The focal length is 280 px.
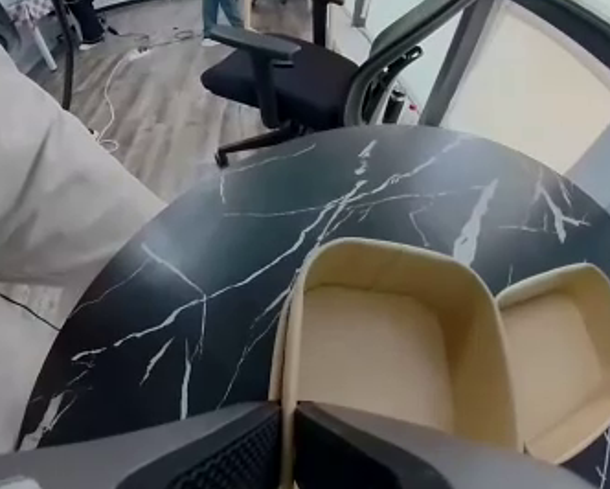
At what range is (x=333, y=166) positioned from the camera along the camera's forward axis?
27.2cm

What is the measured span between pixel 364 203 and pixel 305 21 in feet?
10.65

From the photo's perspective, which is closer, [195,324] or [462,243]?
[195,324]

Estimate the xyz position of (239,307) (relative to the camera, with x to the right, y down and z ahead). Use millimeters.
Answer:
(-45, 44, 185)

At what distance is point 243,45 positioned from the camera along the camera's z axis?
2.066 feet

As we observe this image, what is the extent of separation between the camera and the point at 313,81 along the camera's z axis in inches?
34.48

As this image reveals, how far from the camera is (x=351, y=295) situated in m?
0.16

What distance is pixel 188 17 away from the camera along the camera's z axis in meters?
2.52

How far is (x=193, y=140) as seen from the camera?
54.11 inches

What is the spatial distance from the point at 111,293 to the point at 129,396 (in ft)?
0.26

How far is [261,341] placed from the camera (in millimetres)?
175

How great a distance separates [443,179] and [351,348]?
22.0 cm

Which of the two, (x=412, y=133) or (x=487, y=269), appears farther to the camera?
(x=412, y=133)

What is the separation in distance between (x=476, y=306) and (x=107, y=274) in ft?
0.86

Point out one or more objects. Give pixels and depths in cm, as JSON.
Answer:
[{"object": "worktop", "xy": [175, 282], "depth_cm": 19.0}]

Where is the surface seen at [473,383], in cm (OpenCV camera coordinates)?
(10.3, 8.2, 14.2)

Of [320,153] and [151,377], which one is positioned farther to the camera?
[320,153]

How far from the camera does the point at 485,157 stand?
0.32 meters
